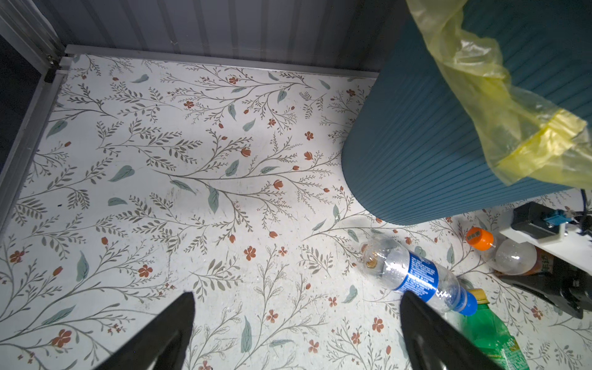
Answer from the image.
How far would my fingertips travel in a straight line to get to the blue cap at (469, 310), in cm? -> 30.7cm
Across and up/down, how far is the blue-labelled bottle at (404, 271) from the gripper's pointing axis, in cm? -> 13.5cm right; 11.6cm down
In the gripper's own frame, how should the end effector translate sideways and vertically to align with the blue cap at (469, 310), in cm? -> 23.0cm right; 17.1cm down
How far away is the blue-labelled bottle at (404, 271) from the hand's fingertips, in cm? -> 21.5cm
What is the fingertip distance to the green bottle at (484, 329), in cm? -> 34.2cm
